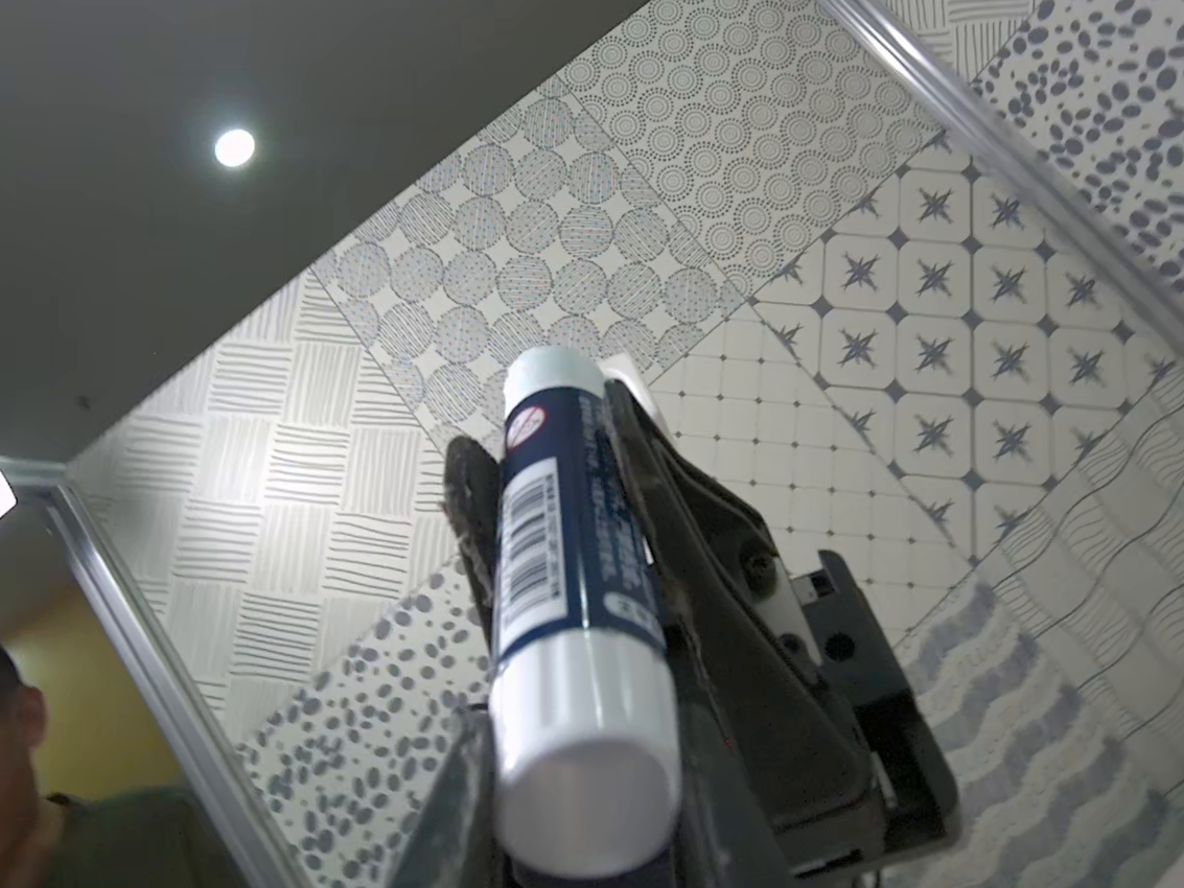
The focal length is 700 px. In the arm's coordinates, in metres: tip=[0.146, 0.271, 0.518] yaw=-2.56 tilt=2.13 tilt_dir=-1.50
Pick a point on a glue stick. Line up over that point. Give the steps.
Glue stick: pixel (580, 603)
Spot straight below the gripper: (579, 749)
Gap right in the picture ≈ 0.011 m
Gap up in the picture ≈ -0.011 m, after correcting for the viewing angle (in raw pixels, the point is above the landing spot)
Picture right, in the arm's axes = (cos(yaw), sin(yaw)) = (cos(-2.56), sin(-2.56)) = (-0.836, -0.549)
Picture up, in the arm's axes = (-sin(yaw), cos(yaw)) = (0.549, -0.836)
Move = gap right × picture right + gap up × picture up = 0.011 × (-0.836, -0.549) + (-0.011) × (0.549, -0.836) = (-0.015, 0.003) m
Goal = tip + move = (0.146, 0.271) + (-0.015, 0.003) = (0.131, 0.274) m
Distance to move = √((-0.015)² + 0.003²) = 0.015 m
Lined up to begin with (within 0.02 m)? 0.015 < 0.02, so yes
